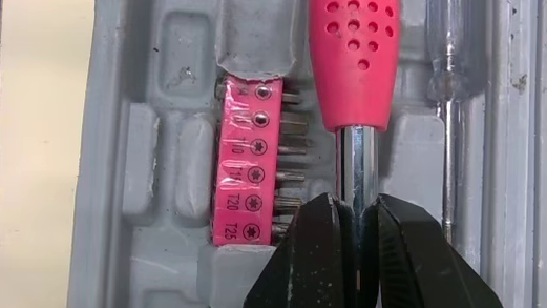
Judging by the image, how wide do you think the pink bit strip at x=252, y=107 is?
0.6 in.
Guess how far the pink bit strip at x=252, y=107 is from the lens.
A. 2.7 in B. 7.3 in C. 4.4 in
C
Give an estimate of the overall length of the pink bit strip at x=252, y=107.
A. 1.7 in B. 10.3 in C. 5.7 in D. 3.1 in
A
